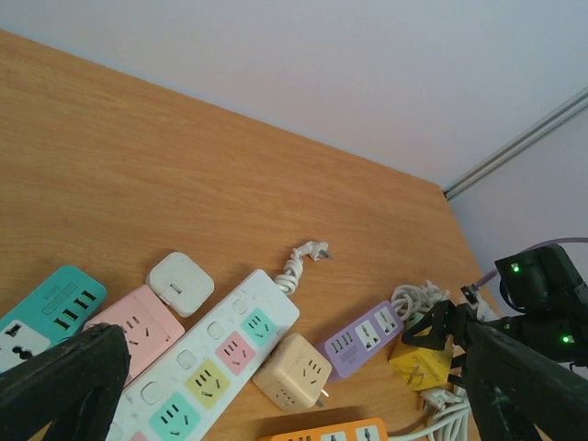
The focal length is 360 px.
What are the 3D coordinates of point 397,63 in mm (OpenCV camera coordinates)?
(182, -264, 612)

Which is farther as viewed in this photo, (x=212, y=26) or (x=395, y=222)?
(x=395, y=222)

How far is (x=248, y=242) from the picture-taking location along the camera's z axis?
19.60 inches

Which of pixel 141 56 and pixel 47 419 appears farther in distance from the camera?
pixel 141 56

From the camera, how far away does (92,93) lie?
486 mm

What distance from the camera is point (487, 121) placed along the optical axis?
77.3 centimetres

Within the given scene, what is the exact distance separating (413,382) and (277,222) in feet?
0.991

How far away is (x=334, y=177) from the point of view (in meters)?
0.696

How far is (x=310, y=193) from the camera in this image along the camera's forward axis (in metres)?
0.630

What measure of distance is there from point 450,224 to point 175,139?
660 millimetres

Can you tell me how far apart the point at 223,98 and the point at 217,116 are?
0.035 m

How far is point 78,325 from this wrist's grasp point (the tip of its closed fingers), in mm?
287

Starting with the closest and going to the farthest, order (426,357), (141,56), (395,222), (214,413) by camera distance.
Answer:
1. (214,413)
2. (426,357)
3. (141,56)
4. (395,222)

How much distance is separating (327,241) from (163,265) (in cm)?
27.9

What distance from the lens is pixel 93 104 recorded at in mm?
478

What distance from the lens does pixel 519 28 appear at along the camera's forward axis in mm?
590

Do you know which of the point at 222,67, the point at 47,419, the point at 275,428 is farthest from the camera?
the point at 222,67

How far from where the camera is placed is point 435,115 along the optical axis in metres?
0.731

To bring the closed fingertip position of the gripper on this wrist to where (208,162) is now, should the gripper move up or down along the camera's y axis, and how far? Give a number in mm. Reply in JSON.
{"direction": "up", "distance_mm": 117}

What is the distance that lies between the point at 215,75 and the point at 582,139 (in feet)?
2.476

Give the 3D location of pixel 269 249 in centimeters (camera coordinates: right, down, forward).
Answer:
(-3.0, 4.5, 51.1)

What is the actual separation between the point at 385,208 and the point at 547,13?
414 millimetres

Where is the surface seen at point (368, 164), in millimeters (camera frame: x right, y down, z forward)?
(172, -117, 796)

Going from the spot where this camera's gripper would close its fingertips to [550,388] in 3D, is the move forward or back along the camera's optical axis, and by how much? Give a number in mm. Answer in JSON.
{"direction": "back", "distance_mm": 33}

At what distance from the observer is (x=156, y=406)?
307 mm

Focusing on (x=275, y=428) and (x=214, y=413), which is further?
(x=275, y=428)

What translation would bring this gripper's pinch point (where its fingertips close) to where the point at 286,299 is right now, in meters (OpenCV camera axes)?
(-0.007, 0.067, 0.347)
